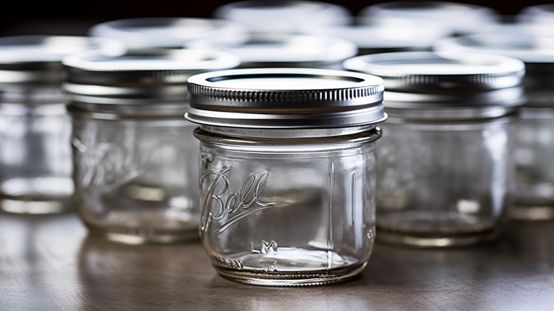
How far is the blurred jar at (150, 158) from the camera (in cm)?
56.1
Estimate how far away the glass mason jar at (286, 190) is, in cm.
48.7
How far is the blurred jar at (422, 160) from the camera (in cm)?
55.4
